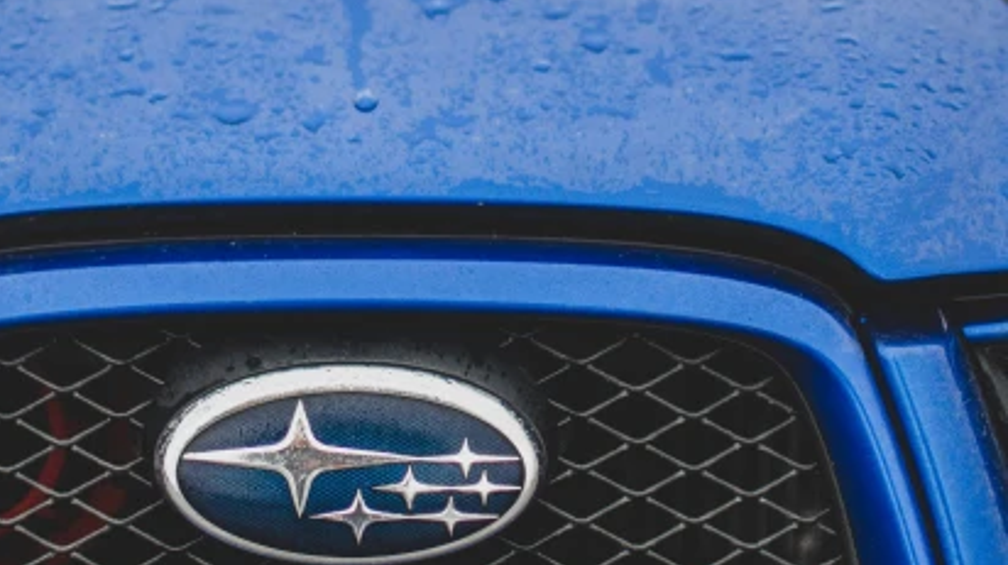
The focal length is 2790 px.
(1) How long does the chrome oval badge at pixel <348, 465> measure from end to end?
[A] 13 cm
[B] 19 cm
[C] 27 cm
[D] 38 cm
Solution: [A]
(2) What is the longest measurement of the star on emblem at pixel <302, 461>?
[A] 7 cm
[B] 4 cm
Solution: [A]
